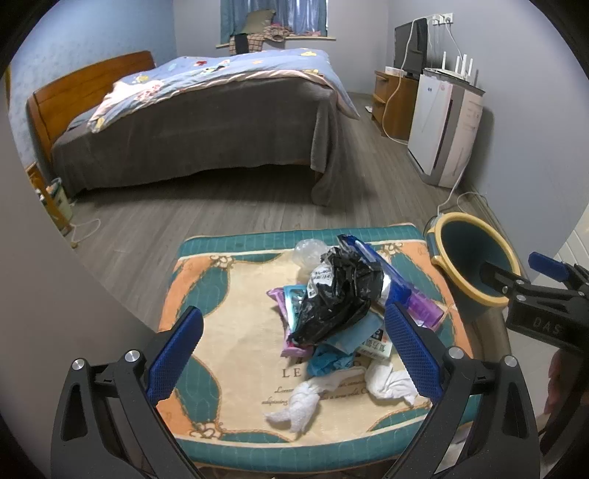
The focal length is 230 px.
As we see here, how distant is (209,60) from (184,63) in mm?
254

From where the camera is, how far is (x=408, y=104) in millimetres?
1229

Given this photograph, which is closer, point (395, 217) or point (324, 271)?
point (324, 271)

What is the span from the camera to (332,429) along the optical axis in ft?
0.706

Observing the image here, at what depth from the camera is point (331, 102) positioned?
0.654 meters

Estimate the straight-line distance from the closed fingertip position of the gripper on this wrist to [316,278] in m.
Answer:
0.132

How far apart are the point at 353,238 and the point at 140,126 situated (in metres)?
1.035

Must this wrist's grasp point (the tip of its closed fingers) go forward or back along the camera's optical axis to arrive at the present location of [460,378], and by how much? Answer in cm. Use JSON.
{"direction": "back", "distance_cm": 8.2}

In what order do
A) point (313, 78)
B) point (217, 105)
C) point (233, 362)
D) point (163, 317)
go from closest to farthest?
point (233, 362), point (163, 317), point (313, 78), point (217, 105)

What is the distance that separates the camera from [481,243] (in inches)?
17.55

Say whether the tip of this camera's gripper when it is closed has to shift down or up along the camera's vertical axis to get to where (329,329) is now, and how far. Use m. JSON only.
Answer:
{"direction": "down", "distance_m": 0.054}

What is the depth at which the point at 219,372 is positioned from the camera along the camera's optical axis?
0.273 m

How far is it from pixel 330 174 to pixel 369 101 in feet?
7.626

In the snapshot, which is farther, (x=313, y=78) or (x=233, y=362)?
(x=313, y=78)

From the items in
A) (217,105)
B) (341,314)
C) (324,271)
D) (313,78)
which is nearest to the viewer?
(341,314)

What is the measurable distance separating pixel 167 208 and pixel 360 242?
2.948 feet

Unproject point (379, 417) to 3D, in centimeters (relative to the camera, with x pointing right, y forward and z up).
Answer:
(11.3, 22.0, -23.2)

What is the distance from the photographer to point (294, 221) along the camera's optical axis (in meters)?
0.827

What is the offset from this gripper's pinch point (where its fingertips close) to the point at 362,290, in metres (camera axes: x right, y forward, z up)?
(0.069, 0.089, -0.013)

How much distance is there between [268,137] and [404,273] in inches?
25.92

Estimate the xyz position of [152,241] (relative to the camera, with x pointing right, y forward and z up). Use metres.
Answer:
(-0.566, 0.775, 0.008)

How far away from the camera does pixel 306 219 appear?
2.734ft

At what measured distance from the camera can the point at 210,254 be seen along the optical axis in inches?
16.17

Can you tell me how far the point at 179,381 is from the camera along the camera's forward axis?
25.4 centimetres

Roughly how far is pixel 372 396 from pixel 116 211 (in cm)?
131.6

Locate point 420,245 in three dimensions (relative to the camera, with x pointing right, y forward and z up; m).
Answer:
(0.260, 0.416, -0.005)

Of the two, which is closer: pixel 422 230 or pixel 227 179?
pixel 422 230
